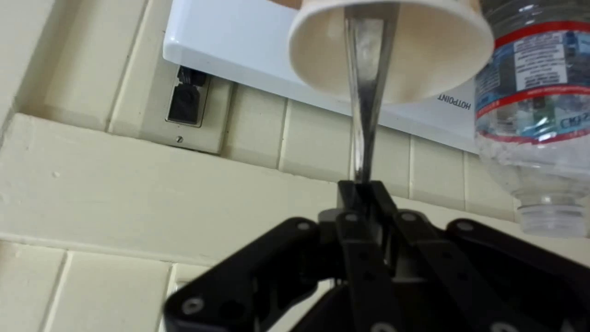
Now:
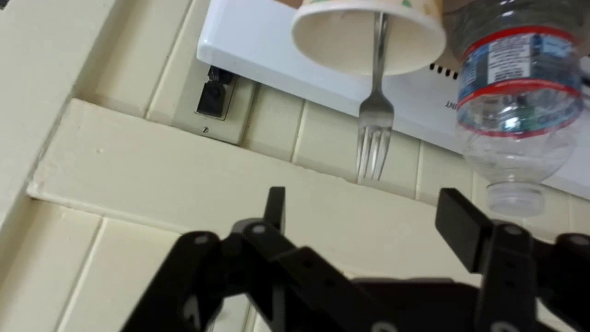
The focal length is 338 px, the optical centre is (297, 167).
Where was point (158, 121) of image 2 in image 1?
[123, 134]
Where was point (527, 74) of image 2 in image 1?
[564, 79]
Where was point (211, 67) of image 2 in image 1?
[180, 67]
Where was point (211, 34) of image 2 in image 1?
[179, 30]
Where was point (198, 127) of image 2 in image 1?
[171, 137]
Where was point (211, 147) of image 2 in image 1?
[188, 159]
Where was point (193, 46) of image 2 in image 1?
[157, 43]
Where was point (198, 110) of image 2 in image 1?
[169, 118]
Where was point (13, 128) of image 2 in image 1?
out of view
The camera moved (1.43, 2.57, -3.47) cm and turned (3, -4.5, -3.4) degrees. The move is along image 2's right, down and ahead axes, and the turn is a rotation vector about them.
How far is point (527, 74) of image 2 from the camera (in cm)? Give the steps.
Same point in image 1: (564, 79)
Lens distortion: small
With the camera's turn undone = (564, 79) rotated by (-3, 4.5, 3.4) degrees = (611, 110)
Parallax in x = 611 − 527 = 84 px
Pixels from centre = 611 − 297 = 314 px
Depth = (focal length × move right − pixels from centre × move ahead) / parallax = (338 × 1.43 − 314 × (-3.47)) / 84 = (483.34 − (-1089.58)) / 84 = 1572.92 / 84 = 18.7 cm
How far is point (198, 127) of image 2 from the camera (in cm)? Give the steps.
Same point in image 1: (171, 137)
Lens distortion: small
With the camera's turn undone = (171, 137) rotated by (-3, 4.5, 3.4) degrees = (202, 149)
Parallax in y = 149 − 127 = 22 px
Pixels from centre = 149 − 167 = -18 px
Depth = (focal length × move down − pixels from centre × move ahead) / parallax = (338 × 2.57 − (-18) × (-3.47)) / 22 = (868.66 − 62.46) / 22 = 806.2 / 22 = 36.6 cm
